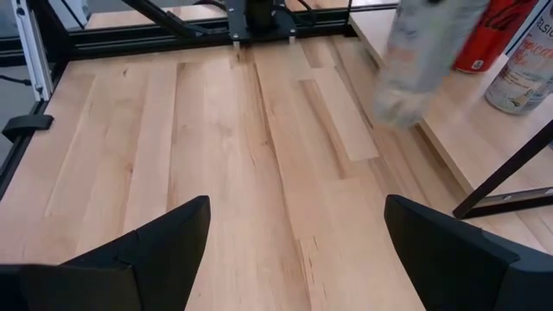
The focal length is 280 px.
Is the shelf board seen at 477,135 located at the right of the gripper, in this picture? yes
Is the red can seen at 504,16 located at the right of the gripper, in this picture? yes
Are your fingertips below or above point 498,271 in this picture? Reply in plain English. In the picture, the fingertips are above point 498,271.
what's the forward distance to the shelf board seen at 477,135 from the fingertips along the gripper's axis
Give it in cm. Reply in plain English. The forward distance from the fingertips along the tool axis to the shelf board seen at 477,135 is 22.4 cm.
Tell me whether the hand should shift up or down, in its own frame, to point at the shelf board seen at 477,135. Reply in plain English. In the tool frame, pointing straight at the shelf board seen at 477,135 requires the gripper to move down.
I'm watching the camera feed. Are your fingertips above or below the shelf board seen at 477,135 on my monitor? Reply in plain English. In the picture, the fingertips are below the shelf board seen at 477,135.
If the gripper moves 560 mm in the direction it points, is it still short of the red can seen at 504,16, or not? no
